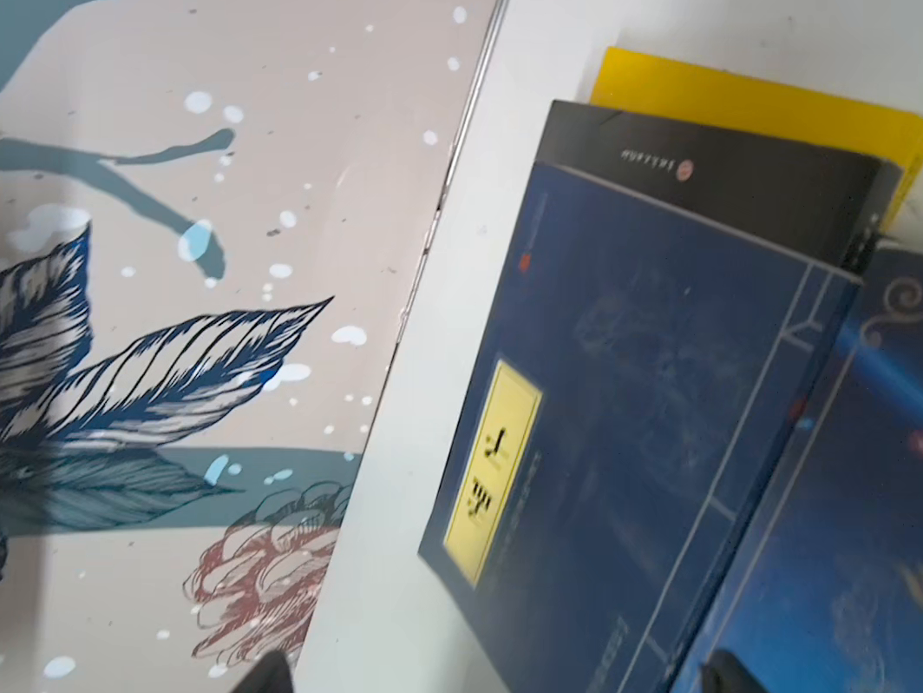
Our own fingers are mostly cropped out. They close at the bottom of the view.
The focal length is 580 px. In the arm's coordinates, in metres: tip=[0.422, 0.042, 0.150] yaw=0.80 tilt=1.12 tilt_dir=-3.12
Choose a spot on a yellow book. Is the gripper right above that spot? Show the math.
Yellow book: pixel (644, 83)
Where the gripper would land: (819, 611)
Offset right in the picture ≈ -0.062 m
Offset up in the picture ≈ 0.183 m
Picture right, in the arm's axes = (cos(yaw), sin(yaw)) = (cos(0.80), sin(0.80)) = (0.697, 0.717)
Picture up, in the arm's axes = (-sin(yaw), cos(yaw)) = (-0.717, 0.697)
Move = offset right × picture right + offset up × picture up = -0.062 × (0.697, 0.717) + 0.183 × (-0.717, 0.697) = (-0.174, 0.083) m
New position = tip + move = (0.422, 0.042) + (-0.174, 0.083) = (0.248, 0.125) m
Length of the move = √((-0.174)² + 0.083²) = 0.193 m
Lined up (within 0.02 m)? 0.193 ≥ 0.02, so no
